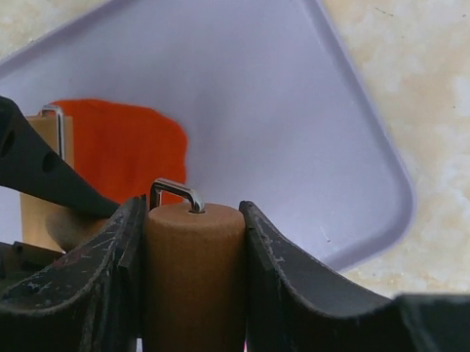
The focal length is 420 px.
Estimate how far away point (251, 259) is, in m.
0.112
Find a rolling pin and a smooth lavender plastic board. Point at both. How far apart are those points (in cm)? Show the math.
Rolling pin: pixel (193, 231), depth ~ 10.5 cm
Smooth lavender plastic board: pixel (211, 46), depth ~ 27.4 cm
Gap across the image ~ 8.8 cm
Depth gap = 27.4 - 10.5 = 16.9 cm
Straight-line distance = sqrt(gap across the image**2 + depth gap**2) = sqrt(8.8**2 + 16.9**2) = 19.1 cm
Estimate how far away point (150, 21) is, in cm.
27.6
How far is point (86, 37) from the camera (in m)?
0.280
